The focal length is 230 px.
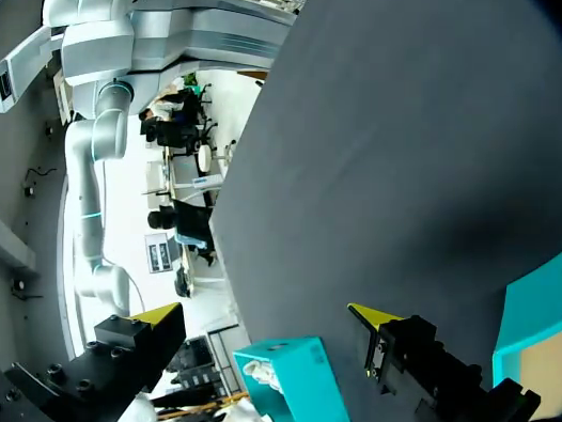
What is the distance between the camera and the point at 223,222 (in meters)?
0.989

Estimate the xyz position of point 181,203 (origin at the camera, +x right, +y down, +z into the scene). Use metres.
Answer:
(-1.060, -0.088, 2.242)

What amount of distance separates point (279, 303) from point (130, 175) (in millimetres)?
3878

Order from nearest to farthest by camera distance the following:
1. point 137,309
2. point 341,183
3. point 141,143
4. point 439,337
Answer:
point 439,337
point 341,183
point 137,309
point 141,143

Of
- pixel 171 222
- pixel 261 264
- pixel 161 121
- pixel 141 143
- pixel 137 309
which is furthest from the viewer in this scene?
pixel 141 143

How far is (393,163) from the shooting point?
11.89 inches

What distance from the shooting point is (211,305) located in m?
2.944

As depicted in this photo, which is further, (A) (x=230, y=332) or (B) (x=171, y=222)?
(A) (x=230, y=332)

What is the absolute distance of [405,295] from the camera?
0.970 feet

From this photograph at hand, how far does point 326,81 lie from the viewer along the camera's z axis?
0.384m

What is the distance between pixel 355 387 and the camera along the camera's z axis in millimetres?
378

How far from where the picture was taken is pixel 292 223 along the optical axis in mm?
541

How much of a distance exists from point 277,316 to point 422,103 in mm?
668

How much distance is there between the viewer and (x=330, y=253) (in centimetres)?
43.9

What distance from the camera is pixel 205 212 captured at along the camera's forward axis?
97.27 inches

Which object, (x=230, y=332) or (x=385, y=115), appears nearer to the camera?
(x=385, y=115)

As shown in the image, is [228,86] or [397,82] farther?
[228,86]

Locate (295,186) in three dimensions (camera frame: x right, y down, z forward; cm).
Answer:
(3.3, -5.6, 51.5)

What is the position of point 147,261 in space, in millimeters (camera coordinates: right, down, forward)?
(-1899, 707, 2778)

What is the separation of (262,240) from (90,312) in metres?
3.185

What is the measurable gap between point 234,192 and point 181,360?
2.423 metres

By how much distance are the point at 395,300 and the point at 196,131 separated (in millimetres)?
3683

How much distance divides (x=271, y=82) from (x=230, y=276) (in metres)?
0.832
